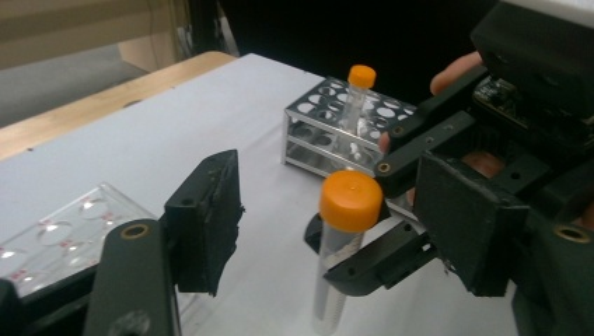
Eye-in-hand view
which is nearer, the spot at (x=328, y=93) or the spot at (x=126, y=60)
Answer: the spot at (x=328, y=93)
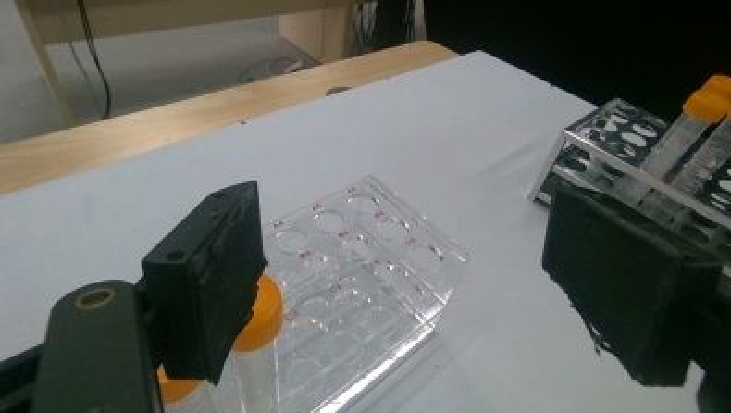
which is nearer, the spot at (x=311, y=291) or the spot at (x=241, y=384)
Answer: the spot at (x=241, y=384)
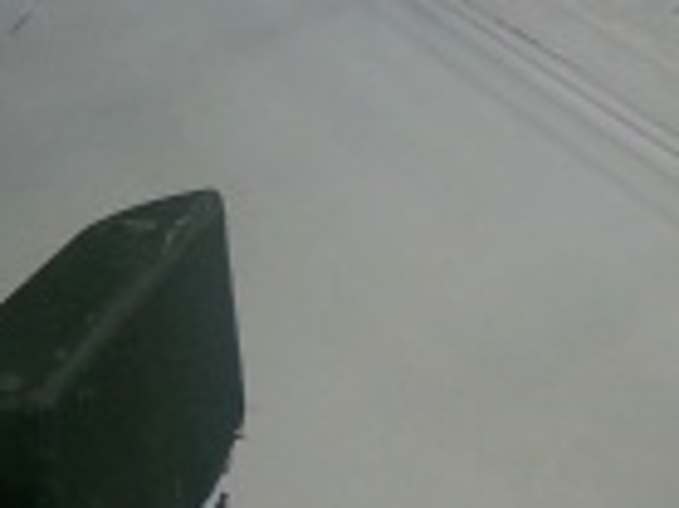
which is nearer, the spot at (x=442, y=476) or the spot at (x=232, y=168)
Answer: the spot at (x=442, y=476)
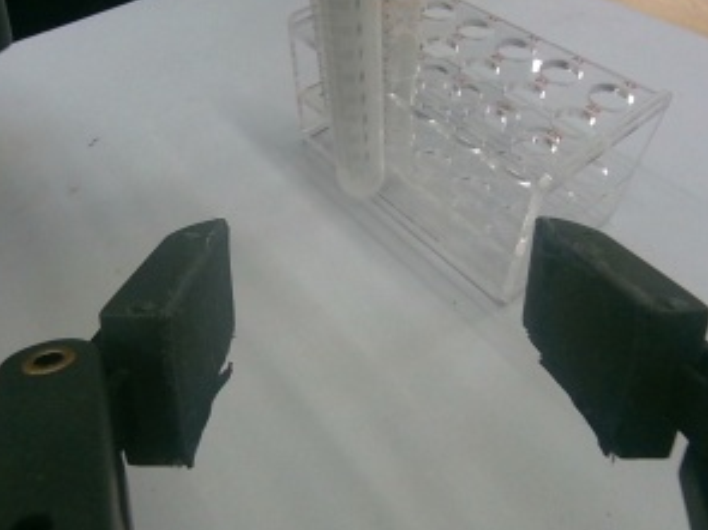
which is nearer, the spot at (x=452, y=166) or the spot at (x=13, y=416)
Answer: the spot at (x=13, y=416)
